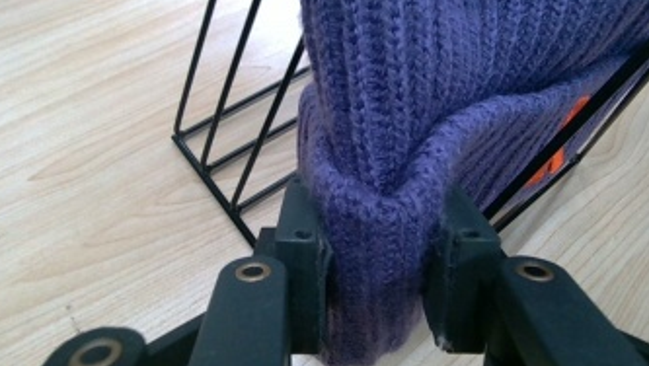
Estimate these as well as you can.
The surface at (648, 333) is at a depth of 20.6 cm.
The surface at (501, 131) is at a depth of 9.0 cm.
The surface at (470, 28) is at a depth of 7.8 cm.
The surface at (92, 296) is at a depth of 20.3 cm.
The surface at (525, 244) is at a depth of 22.9 cm.
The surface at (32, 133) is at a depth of 24.9 cm.
